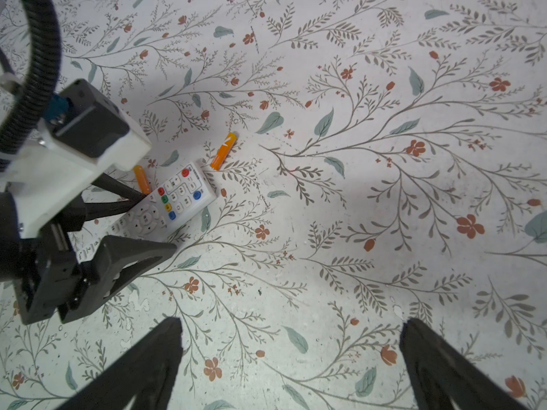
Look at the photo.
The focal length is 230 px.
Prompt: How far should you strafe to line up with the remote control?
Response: Roughly 11.4 cm to the left.

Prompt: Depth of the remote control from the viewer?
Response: 24.7 cm.

